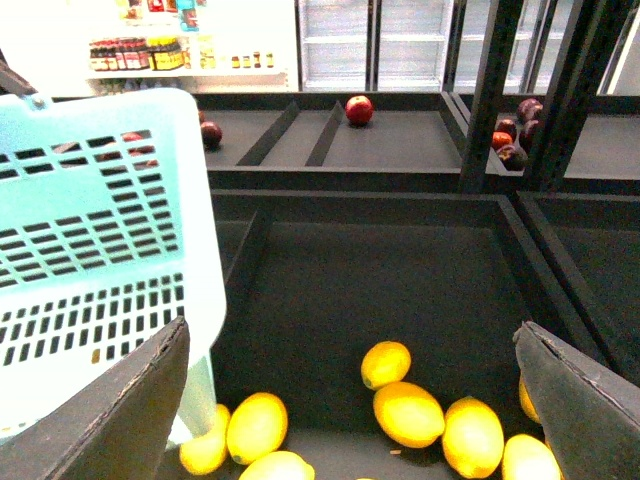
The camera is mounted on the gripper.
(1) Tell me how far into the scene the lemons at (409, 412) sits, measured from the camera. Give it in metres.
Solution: 0.455 m
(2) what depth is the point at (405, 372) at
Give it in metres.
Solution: 0.529 m
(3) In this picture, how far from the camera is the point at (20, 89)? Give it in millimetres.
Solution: 311 mm
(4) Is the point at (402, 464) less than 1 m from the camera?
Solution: yes
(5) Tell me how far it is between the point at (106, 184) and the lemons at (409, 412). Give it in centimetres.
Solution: 40.1 cm
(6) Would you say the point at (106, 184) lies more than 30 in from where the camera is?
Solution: no
